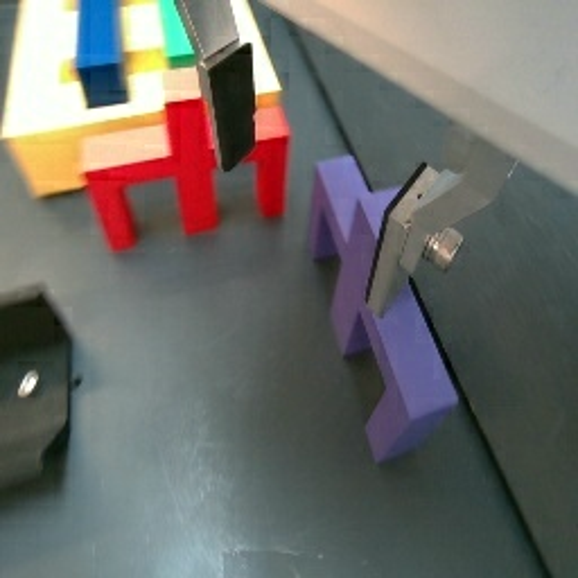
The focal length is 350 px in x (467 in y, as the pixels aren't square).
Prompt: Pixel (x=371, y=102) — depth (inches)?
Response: Around 14.2 in.

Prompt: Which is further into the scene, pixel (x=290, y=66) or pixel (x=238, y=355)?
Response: Pixel (x=290, y=66).

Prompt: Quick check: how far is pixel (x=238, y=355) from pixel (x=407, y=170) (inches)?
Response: Around 7.8 in.

